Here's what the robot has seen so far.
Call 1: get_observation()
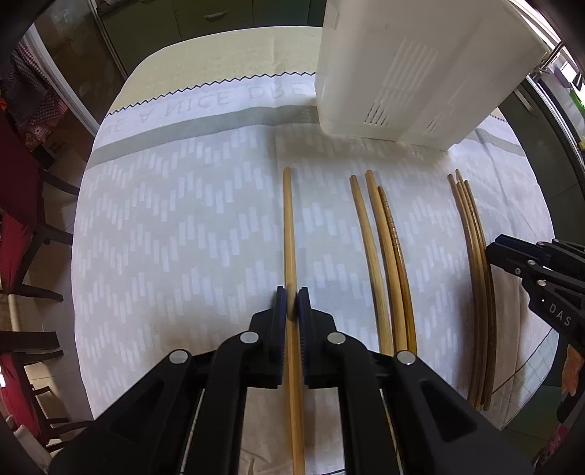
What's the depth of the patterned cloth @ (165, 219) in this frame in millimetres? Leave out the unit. 136
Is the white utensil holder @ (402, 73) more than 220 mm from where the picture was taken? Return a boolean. False
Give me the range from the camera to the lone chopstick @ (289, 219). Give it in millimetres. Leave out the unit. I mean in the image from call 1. 140
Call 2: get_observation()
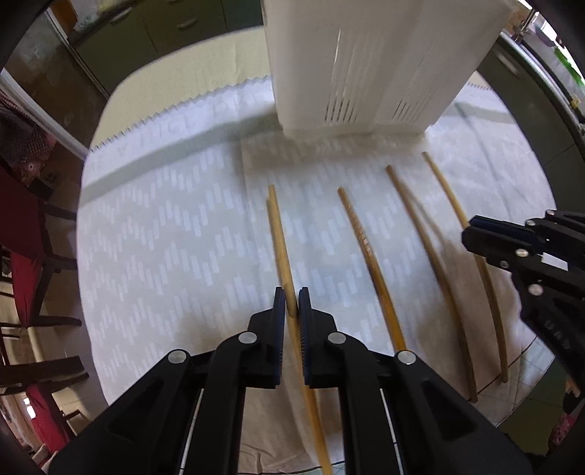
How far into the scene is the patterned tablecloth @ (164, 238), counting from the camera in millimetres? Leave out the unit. 148
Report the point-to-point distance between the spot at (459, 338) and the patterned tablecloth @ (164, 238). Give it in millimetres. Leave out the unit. 239
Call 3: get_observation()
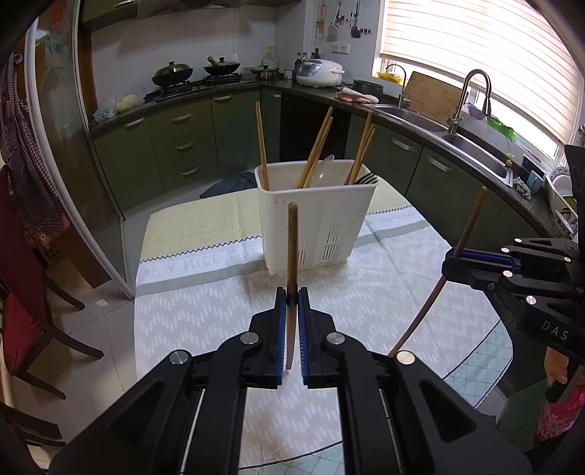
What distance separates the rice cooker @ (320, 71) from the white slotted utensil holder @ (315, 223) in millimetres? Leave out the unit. 1386
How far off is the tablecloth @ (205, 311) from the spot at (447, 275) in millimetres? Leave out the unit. 294
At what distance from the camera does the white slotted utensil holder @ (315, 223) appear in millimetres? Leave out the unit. 273
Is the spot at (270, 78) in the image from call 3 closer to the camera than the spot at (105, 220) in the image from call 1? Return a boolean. False
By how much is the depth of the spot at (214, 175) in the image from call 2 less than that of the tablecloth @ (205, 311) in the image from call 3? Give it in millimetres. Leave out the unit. 136
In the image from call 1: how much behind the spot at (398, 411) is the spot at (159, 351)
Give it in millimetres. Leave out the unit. 66
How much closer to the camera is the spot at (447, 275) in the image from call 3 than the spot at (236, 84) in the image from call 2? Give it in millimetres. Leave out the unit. 54
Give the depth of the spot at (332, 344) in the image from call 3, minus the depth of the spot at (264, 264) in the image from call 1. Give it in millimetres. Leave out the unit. -57
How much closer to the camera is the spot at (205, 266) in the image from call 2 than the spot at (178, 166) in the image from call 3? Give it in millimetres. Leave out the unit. 1321
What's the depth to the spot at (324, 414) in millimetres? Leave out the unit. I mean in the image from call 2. 120
